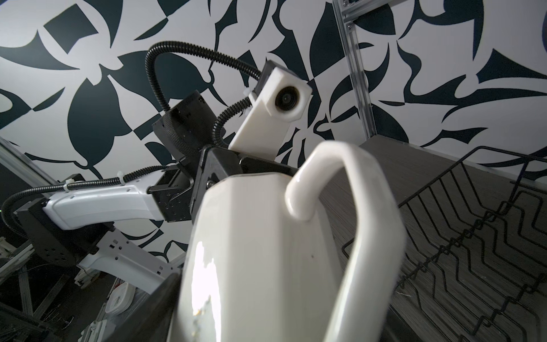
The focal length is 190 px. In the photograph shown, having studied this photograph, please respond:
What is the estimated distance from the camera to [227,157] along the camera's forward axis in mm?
160

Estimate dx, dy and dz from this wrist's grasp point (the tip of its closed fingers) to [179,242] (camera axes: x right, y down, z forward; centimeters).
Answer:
(-32.8, 21.2, 67.6)

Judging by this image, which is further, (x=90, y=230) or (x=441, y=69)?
(x=441, y=69)

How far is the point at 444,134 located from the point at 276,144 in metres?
0.61

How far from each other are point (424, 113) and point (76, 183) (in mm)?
826

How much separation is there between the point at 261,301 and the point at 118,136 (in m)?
0.69

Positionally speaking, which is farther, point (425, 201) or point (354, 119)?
point (354, 119)

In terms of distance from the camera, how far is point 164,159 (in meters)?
0.64

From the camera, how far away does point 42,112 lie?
0.52m

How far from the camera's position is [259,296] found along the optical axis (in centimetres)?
6.4

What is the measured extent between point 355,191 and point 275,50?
2.174 ft

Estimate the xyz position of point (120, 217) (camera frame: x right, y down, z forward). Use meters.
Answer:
(-0.221, 0.066, 0.301)

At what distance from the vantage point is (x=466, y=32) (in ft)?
1.26

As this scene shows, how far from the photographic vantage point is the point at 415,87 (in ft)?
1.76

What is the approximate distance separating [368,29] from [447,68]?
24.5 cm

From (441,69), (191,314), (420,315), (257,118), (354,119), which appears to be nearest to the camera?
(191,314)

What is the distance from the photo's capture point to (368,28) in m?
0.57

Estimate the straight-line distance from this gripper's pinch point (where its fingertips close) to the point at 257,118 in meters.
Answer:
0.12

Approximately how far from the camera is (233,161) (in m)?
0.16

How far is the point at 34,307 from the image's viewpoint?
2186mm

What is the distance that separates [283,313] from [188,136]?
199mm

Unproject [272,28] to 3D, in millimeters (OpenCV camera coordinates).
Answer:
(34, -413, 583)

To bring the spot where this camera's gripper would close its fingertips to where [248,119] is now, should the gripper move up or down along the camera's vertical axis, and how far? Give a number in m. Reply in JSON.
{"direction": "up", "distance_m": 0.093}

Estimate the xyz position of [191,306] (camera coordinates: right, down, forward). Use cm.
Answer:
(-2.5, 4.6, 7.0)

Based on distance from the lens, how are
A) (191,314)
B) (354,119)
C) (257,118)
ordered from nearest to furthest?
(191,314) < (257,118) < (354,119)

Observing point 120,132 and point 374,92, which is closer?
point 120,132

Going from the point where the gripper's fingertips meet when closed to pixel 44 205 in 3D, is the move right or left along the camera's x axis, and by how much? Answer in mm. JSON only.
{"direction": "left", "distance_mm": 334}
